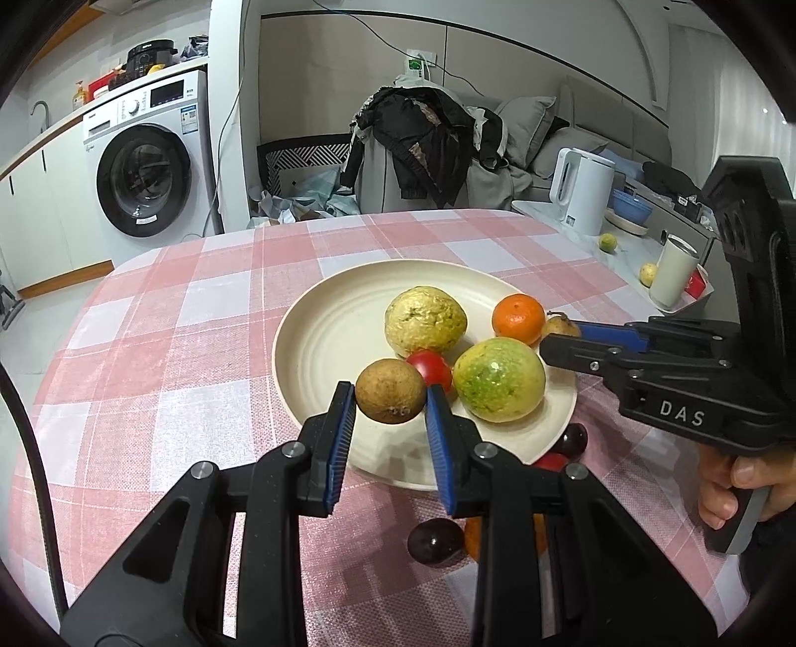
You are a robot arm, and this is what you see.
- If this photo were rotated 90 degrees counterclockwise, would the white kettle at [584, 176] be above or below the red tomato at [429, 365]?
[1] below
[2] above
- [2]
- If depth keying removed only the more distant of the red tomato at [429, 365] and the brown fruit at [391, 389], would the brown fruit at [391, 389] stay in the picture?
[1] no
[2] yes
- [2]
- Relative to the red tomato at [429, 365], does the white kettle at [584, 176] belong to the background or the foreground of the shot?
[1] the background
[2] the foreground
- [1]
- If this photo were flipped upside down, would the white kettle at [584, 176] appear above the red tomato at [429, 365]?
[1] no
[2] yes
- [1]
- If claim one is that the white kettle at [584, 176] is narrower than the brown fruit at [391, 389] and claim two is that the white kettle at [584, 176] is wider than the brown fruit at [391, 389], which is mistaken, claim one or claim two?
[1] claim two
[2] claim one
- [2]
